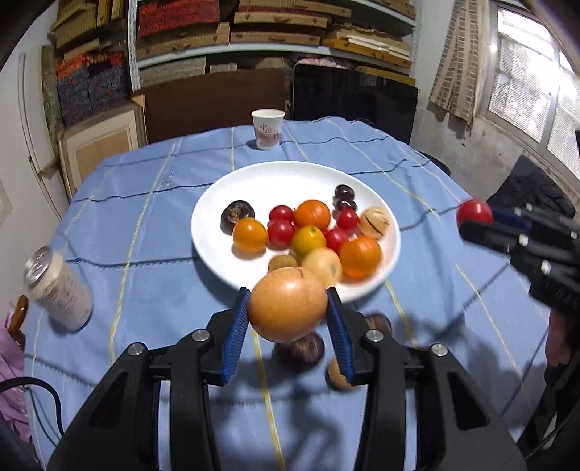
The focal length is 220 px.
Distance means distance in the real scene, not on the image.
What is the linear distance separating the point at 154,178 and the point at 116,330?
0.31 meters

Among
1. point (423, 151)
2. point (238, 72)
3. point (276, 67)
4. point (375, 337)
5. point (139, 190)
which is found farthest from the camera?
point (423, 151)

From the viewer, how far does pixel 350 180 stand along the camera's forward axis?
0.33m

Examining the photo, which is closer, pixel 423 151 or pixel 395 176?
pixel 395 176

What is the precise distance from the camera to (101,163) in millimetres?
432

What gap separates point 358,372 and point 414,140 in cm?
195.9

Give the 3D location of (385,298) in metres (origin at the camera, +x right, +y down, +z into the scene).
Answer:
(0.111, 0.066, 0.226)

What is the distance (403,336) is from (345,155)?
40.8 centimetres

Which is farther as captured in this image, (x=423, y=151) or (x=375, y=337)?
(x=423, y=151)

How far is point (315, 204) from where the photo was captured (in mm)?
256

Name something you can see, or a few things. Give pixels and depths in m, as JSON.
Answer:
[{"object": "white plate", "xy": [217, 195], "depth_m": 0.291}, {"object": "tan-orange round fruit", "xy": [288, 304], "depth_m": 0.095}, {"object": "blue tablecloth", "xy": [144, 202], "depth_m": 0.322}]

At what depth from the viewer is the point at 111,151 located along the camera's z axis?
89.6 cm

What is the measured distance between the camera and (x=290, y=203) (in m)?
0.32

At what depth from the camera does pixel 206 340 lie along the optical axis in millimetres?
73

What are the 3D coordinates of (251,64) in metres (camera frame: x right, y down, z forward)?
(-0.210, -1.040, 1.015)

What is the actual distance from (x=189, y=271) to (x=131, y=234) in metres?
0.13

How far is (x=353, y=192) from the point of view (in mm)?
311

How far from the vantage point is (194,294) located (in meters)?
0.22
